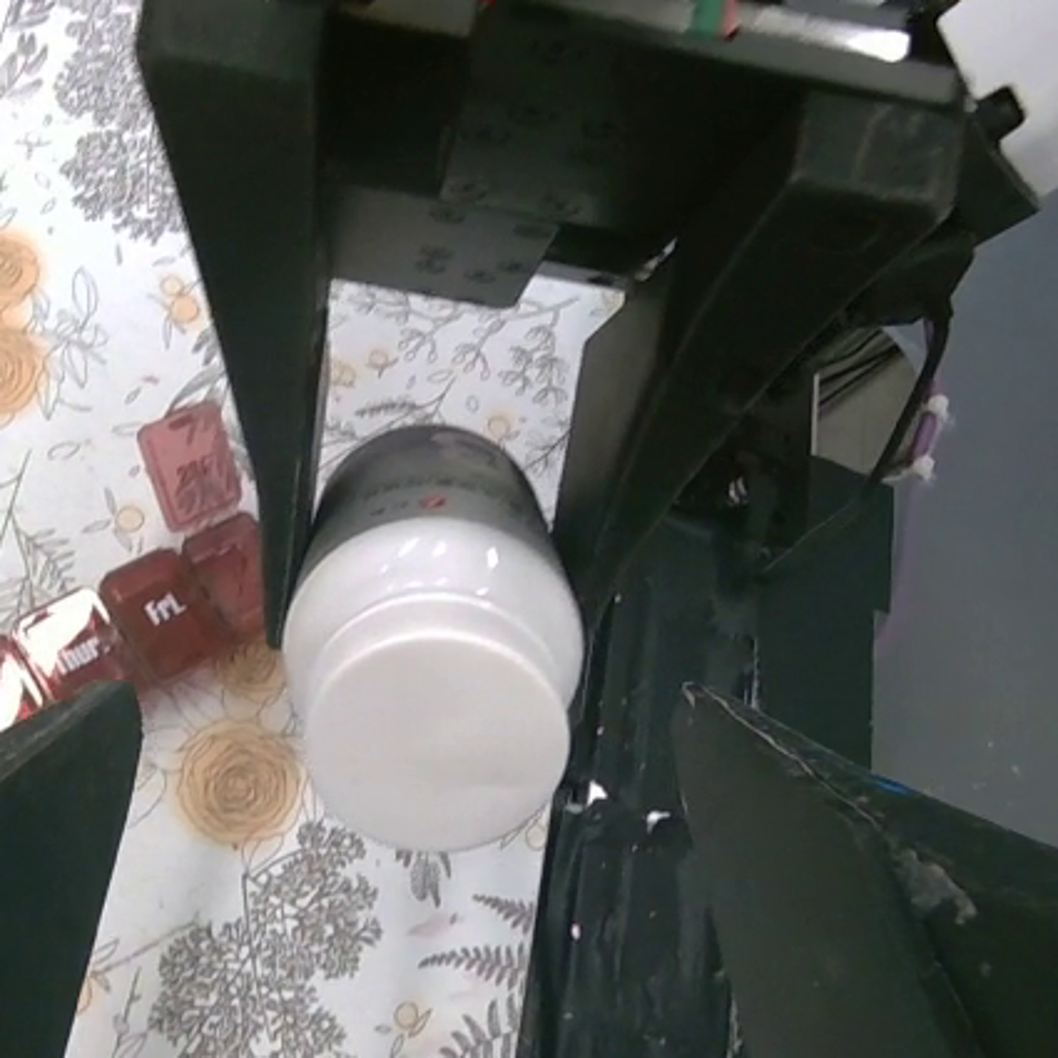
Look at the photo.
narrower than 100 millimetres, the white vitamin bottle? True or false?
true
When you look at this picture and think about how far things are from the camera, which would you say is nearer, the white vitamin bottle or the dark red pill organiser @ (168, 611)?
the white vitamin bottle
Give your best guess for how wide the small white cap @ (431, 710) is. In millimetres, please. Roughly is fine.
39 millimetres
Find the real distance, not the image one, between the white vitamin bottle @ (431, 643) and the dark red pill organiser @ (168, 611). In millimetres, please. Roughly is fine.
182 millimetres
